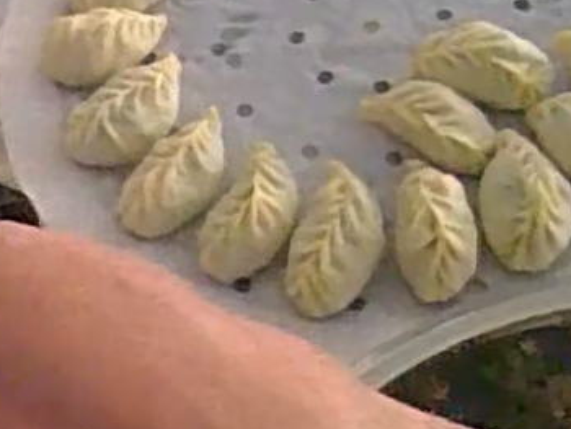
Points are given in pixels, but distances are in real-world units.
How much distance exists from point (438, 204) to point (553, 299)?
8.8cm

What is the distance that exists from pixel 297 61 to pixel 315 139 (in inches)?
1.50

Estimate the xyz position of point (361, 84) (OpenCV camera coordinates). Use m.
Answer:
(0.029, -0.051, 0.439)

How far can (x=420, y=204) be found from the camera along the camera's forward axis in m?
0.38

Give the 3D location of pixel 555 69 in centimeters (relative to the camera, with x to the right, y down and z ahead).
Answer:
(10.0, -5.4, 41.4)

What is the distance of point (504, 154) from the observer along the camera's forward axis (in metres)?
0.40

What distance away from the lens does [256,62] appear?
453 mm

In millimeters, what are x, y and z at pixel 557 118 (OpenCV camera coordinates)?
(98, -35, 405)

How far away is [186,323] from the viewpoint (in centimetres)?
19.4

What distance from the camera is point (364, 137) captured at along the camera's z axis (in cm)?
42.9

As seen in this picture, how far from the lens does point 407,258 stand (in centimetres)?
38.1

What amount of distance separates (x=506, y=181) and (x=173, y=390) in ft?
0.75

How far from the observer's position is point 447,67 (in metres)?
0.41

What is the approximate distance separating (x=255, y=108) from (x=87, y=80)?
0.07 meters

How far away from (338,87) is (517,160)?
3.19 inches

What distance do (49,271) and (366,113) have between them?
0.25m

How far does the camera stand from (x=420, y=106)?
406 mm

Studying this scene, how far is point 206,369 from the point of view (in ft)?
0.62
